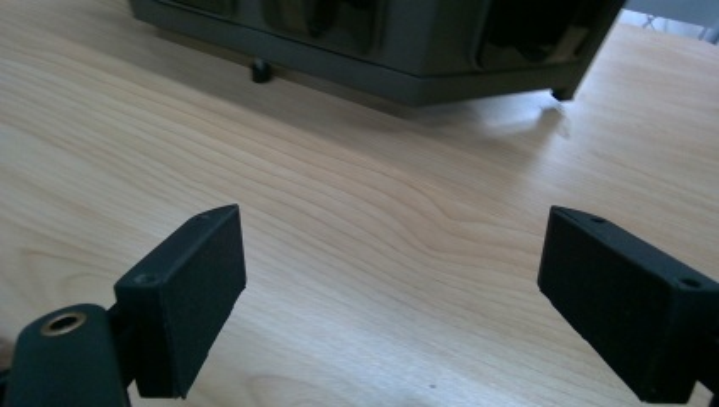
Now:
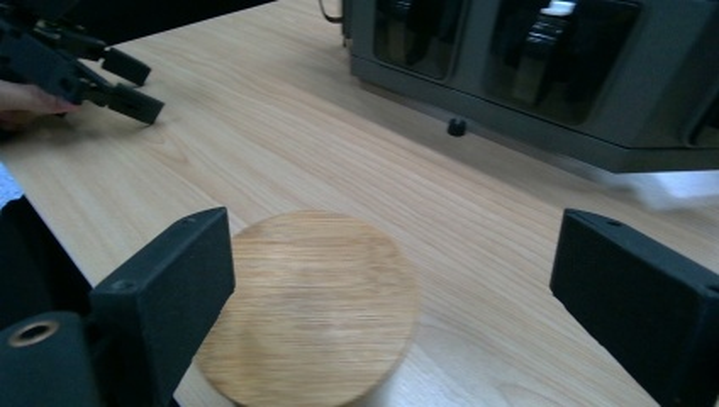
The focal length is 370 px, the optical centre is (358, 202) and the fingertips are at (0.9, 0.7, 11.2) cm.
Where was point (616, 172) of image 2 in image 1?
[417, 105]
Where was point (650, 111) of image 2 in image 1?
[429, 31]
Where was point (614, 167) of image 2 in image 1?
[414, 100]
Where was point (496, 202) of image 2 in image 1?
[292, 156]
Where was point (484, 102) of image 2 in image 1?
[274, 38]
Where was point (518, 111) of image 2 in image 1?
[309, 44]
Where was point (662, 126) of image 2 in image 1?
[447, 48]
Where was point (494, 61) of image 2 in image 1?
out of view
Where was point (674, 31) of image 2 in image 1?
out of view
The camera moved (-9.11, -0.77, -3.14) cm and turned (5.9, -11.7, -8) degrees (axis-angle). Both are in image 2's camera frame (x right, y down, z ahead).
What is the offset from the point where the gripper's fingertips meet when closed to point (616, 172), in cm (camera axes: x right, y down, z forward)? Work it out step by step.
Same point in image 1: (417, 105)
Lens distortion: small
Without the rotation = (417, 105) rotated by (-5.9, 11.7, 8) degrees = (507, 155)
Disparity in x = 507 − 616 = -109 px
Pixels from centre = 507 − 358 = 149 px
Depth = (focal length × move right − pixels from centre × move ahead) ÷ disparity = (370 × (-9.11) − 149 × (-3.14)) ÷ (-109) = (-3370.7 − (-467.86)) ÷ (-109) = -2902.84 ÷ (-109) = 26.6 cm
Right of the camera ≈ 18.7 cm
Down from the camera ≈ -2.2 cm
Offset = (right, down, depth) − fingertips = (18.7, -2.2, 26.6) − (0.9, 0.7, 11.2) = (17.8, -2.9, 15.4) cm
Is that point where the fingertips would close? no
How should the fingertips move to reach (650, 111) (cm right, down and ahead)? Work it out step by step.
Same point in image 1: (429, 31)
Lens distortion: small
Without the rotation = (429, 31) rotated by (-5.9, 11.7, 8) degrees = (529, 82)
Disparity in x = 529 − 650 = -121 px
Pixels from centre = 529 − 358 = 171 px
Depth = (focal length × move right − pixels from centre × move ahead) ÷ disparity = (370 × (-9.11) − 171 × (-3.14)) ÷ (-121) = (-3370.7 − (-536.94)) ÷ (-121) = -2833.76 ÷ (-121) = 23.4 cm
Right of the camera ≈ 18.7 cm
Down from the camera ≈ -5.9 cm
Offset = (right, down, depth) − fingertips = (18.7, -5.9, 23.4) − (0.9, 0.7, 11.2) = (17.8, -6.6, 12.2) cm
Is that point where the fingertips would close? no
